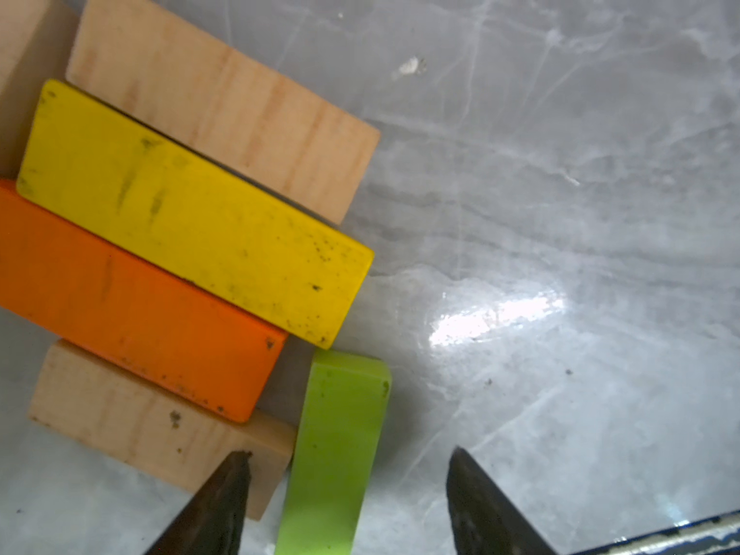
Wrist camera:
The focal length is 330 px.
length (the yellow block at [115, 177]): 3.5 inches
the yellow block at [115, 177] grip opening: 1.1 inches
